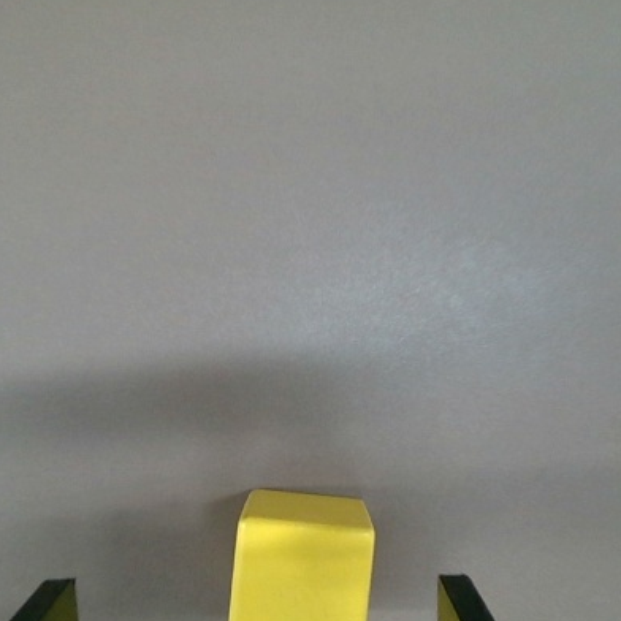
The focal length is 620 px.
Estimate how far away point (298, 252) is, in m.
0.26
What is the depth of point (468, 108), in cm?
26.2
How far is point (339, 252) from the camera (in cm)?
26.4
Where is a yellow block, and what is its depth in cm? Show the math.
Location: (303, 548)
Endpoints: (235, 570), (369, 583)
Apparent size = √((369 − 235)² + (583 − 570)²) = 135 px
Real size ≈ 4.9 cm
Distance = focal length × real size / apparent size = 620 × 4.9 / 135 = 22.5 cm
